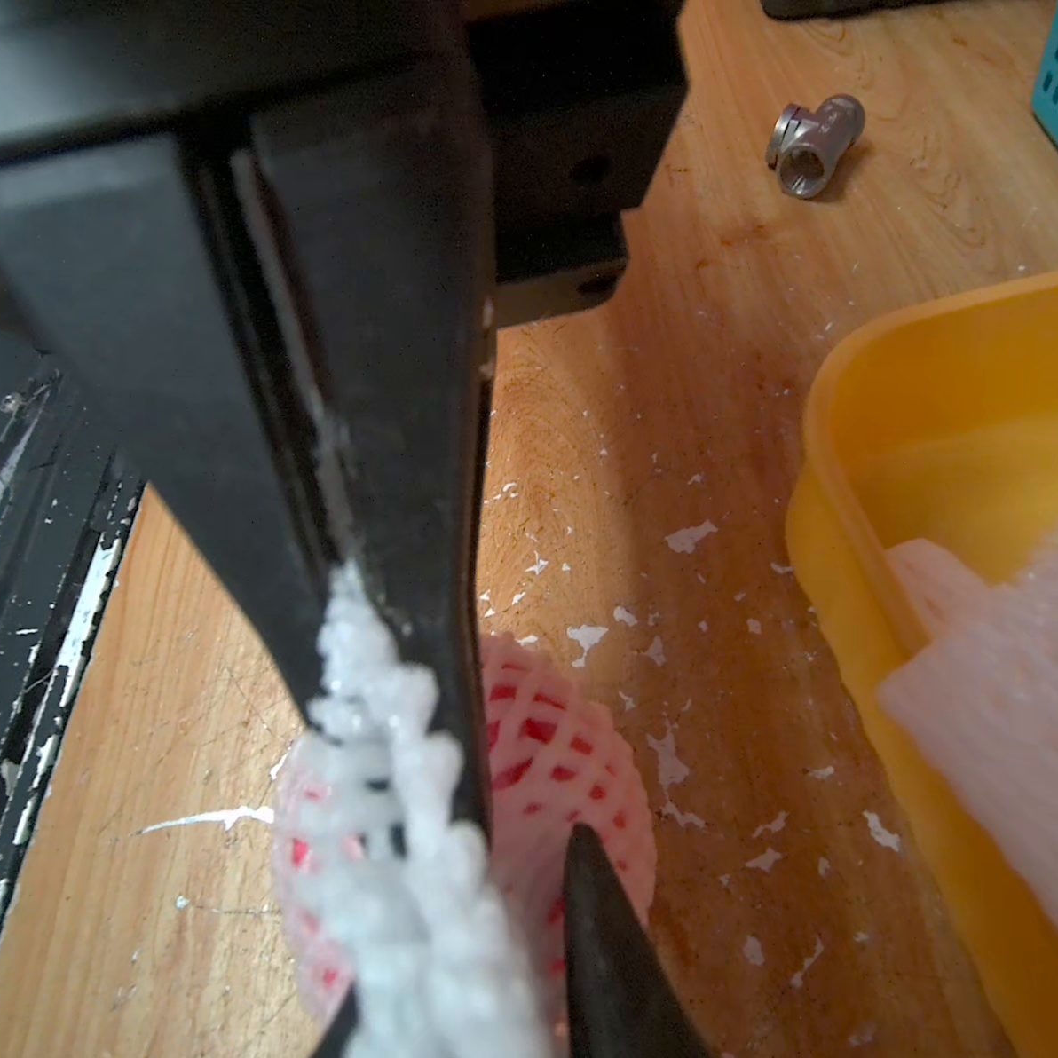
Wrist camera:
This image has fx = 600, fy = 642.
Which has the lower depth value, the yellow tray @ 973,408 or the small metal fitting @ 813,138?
The yellow tray.

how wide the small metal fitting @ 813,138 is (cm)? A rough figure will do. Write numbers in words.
Three centimetres.

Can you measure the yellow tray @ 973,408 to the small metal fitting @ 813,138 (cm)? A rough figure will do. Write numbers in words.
Fifteen centimetres.

